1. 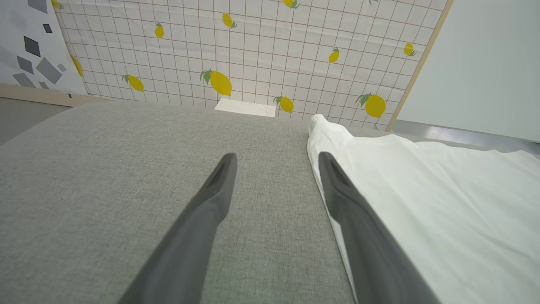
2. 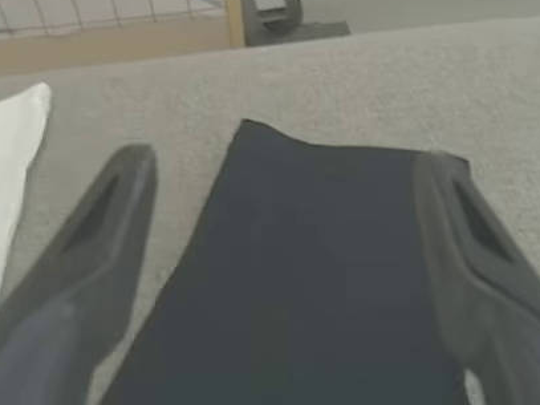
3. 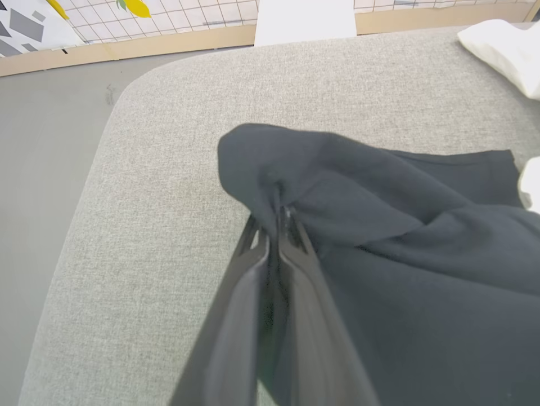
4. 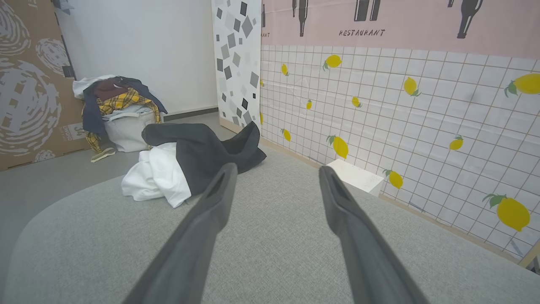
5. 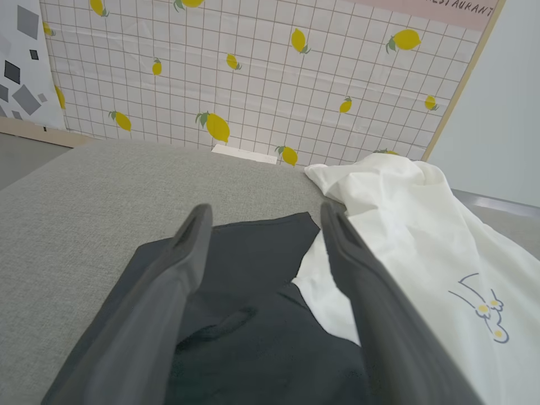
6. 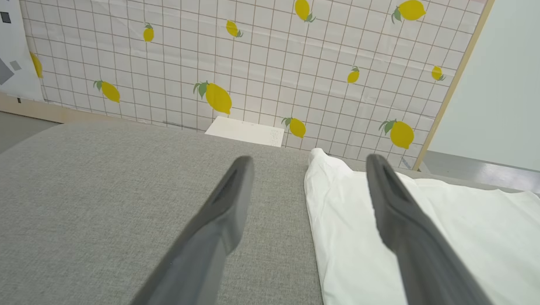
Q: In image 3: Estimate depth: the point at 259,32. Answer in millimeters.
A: approximately 588 millimetres
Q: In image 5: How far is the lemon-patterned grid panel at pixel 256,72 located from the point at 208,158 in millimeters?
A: approximately 486 millimetres
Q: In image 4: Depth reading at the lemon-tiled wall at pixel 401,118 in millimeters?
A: approximately 708 millimetres
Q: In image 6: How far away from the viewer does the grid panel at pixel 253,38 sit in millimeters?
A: approximately 769 millimetres
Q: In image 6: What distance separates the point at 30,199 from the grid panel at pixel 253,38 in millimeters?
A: approximately 631 millimetres
